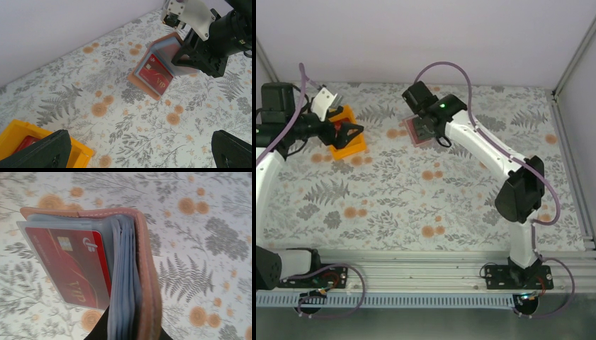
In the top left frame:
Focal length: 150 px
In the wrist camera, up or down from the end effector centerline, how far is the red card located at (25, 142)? 19.2 cm down
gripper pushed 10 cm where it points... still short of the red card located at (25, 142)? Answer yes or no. yes
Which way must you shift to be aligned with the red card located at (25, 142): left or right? left
